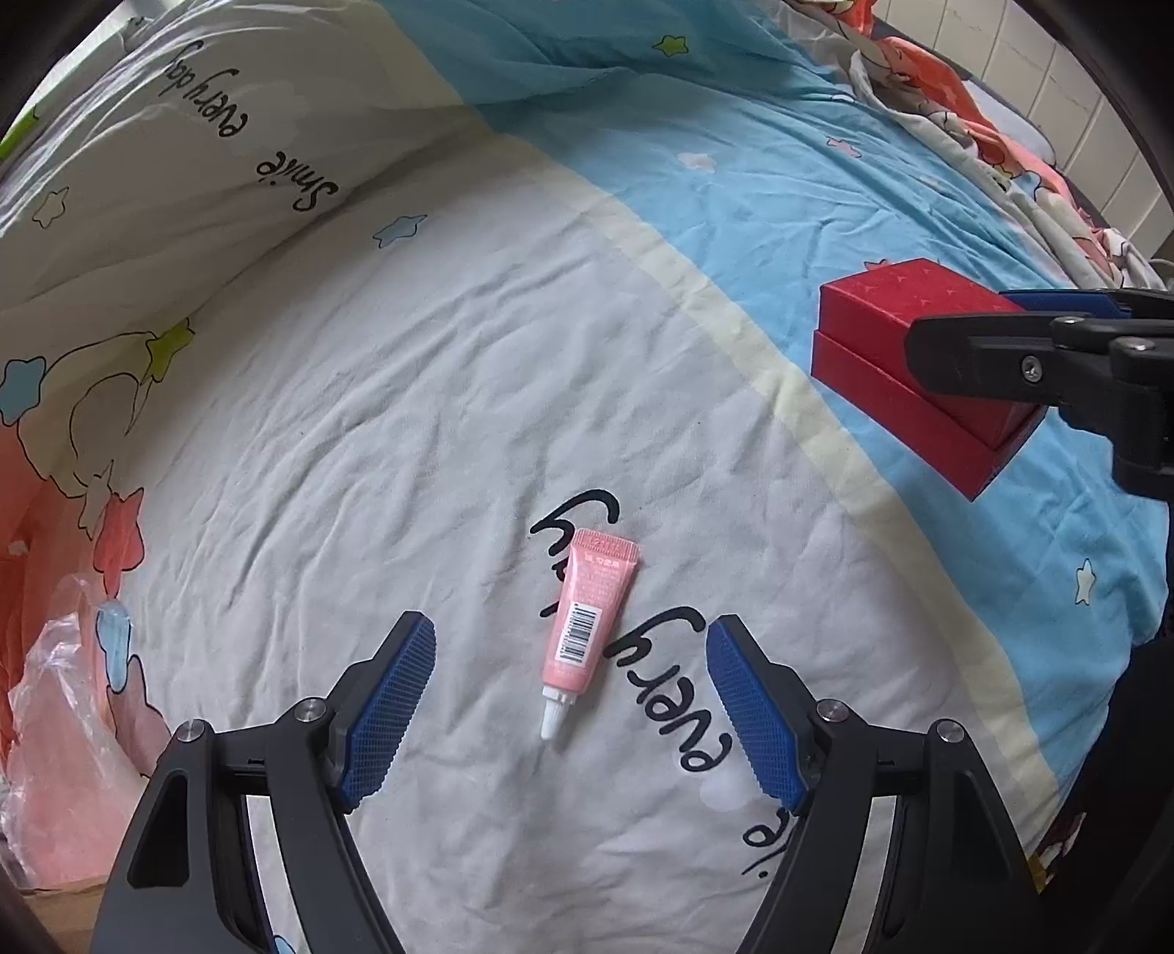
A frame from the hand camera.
The small pink plastic tube at (601,564) is at a depth of 15.8 centimeters.
The true width of the small pink plastic tube at (601,564) is 1.9 centimeters.
Relative to the camera, the bedsheet at (365,299) sits at a depth of 21.4 centimeters.
